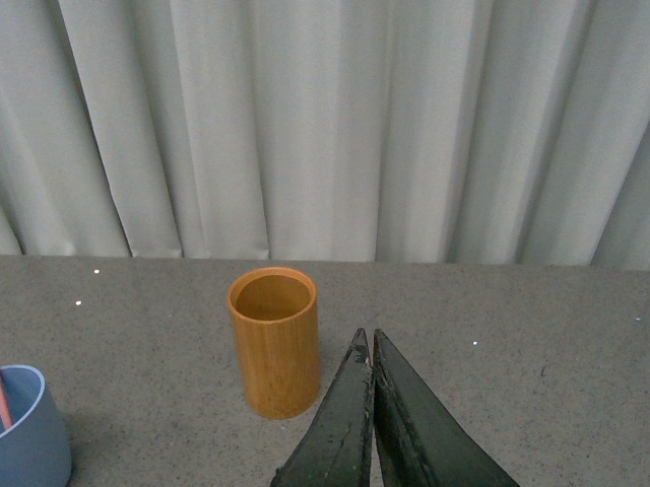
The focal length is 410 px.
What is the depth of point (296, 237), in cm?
64.4
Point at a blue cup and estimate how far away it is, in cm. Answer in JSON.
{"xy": [31, 430], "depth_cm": 29.5}
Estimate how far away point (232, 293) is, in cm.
36.5
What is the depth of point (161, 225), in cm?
62.3
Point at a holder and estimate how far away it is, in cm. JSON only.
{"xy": [273, 342], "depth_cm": 34.5}
